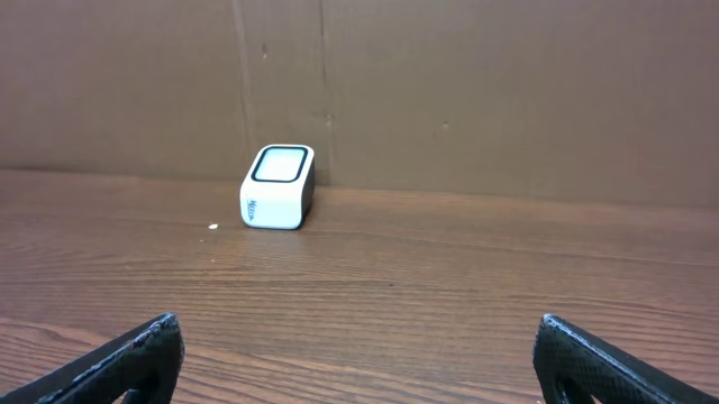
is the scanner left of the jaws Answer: Yes
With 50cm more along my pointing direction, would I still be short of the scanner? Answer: No
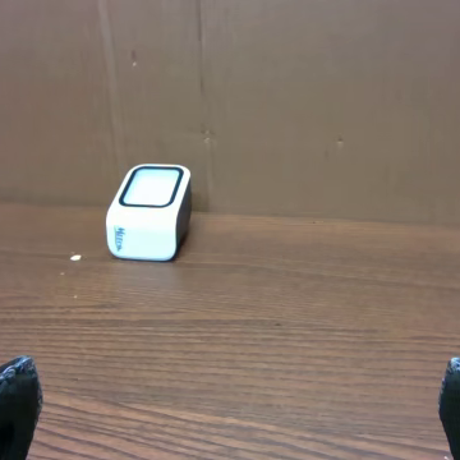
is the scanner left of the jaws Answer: Yes
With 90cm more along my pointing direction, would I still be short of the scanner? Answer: No
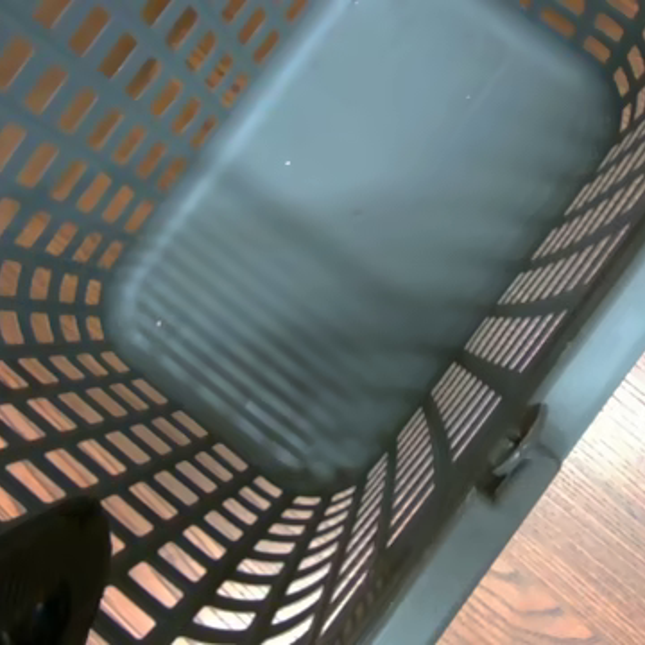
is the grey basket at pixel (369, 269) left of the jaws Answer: Yes
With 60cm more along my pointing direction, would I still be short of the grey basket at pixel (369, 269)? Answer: No
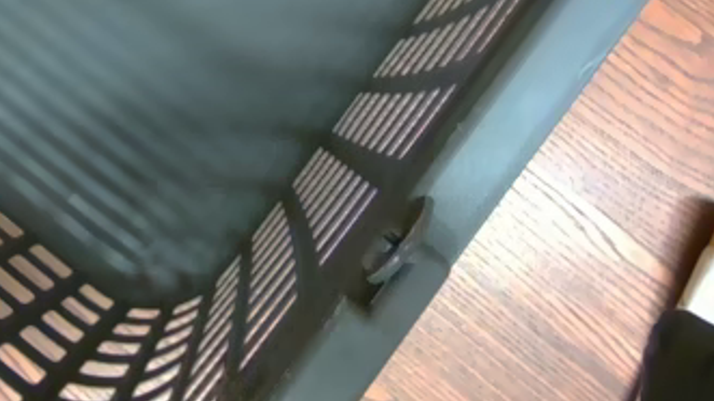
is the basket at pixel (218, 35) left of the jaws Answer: Yes
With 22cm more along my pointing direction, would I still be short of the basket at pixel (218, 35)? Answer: Yes
